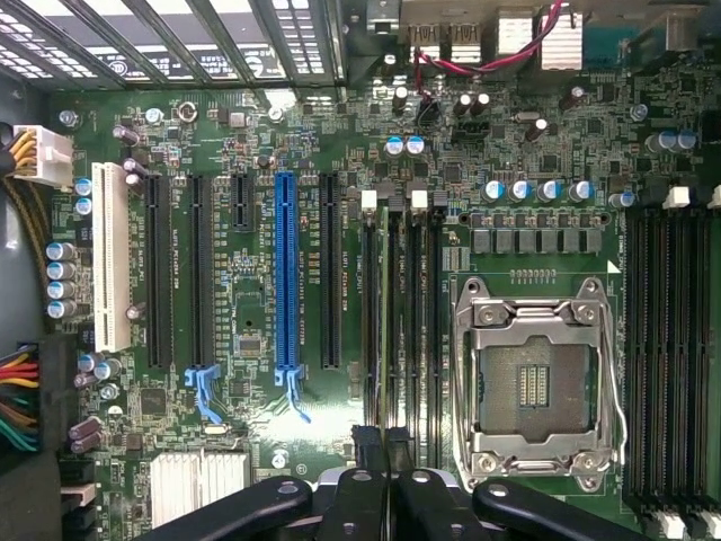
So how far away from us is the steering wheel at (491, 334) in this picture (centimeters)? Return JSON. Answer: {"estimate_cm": null}
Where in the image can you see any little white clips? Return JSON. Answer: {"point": [368, 202]}
